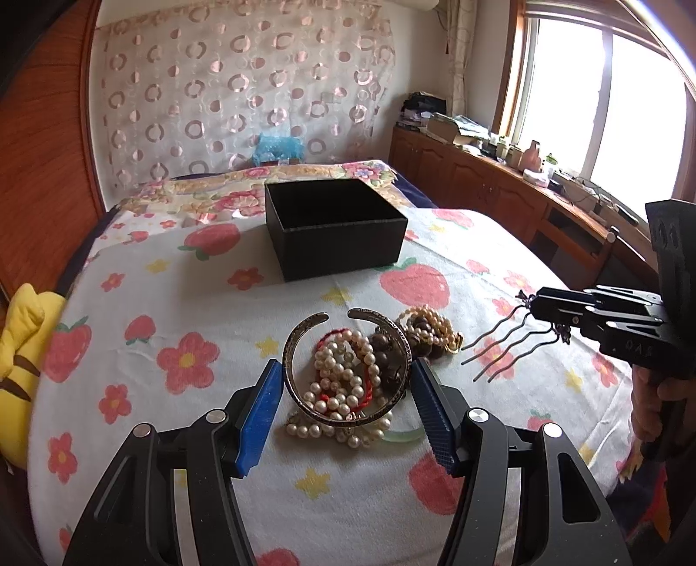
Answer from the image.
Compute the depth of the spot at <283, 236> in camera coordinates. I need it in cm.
It's roughly 22.1 cm from the lens.

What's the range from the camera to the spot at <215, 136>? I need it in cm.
152.9 cm, roughly.

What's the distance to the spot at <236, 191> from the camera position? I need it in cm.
107.8 cm.

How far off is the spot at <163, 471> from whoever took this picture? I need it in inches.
Depth: 2.2 in.

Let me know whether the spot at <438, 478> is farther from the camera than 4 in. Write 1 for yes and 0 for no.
1

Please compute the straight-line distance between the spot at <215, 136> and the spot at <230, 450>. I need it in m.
2.113 m

